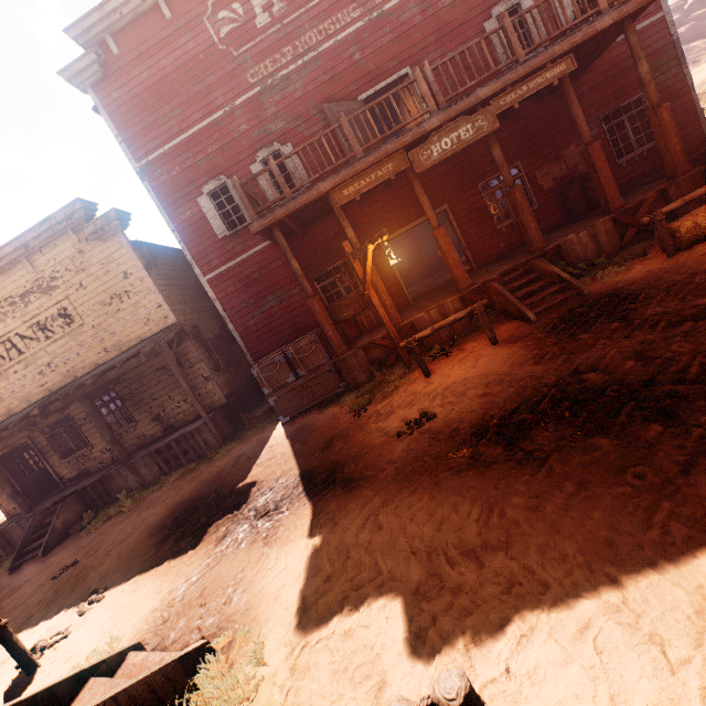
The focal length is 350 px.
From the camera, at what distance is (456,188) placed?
11.1 m

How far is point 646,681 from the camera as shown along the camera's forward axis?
1719 millimetres

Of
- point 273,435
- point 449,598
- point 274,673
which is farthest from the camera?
point 273,435

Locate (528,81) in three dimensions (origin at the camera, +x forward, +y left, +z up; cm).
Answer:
(773, -385, 595)

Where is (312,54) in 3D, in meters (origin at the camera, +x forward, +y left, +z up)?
(10.55, 1.20, 8.92)

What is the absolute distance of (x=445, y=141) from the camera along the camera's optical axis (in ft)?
26.1

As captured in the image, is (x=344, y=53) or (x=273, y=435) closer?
(x=273, y=435)

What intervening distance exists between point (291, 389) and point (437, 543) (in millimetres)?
7003

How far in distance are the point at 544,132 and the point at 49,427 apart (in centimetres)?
1959

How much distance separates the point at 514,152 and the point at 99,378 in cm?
1424

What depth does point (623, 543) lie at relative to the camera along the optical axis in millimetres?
2367

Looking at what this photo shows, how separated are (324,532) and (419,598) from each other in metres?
1.65

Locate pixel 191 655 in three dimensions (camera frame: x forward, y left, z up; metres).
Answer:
(3.14, 1.44, -2.69)

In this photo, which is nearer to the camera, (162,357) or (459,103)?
(459,103)

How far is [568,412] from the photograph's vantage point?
3.99m

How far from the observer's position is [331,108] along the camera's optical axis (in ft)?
32.5

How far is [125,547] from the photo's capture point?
23.5ft

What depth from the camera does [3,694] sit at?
4.45 meters

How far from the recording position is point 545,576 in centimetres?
240

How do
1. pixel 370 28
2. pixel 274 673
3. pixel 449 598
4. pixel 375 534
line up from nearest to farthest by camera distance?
pixel 449 598 → pixel 274 673 → pixel 375 534 → pixel 370 28

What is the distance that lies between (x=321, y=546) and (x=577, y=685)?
2667 mm

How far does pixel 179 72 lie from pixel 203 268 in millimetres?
5826

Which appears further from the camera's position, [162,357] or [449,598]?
[162,357]
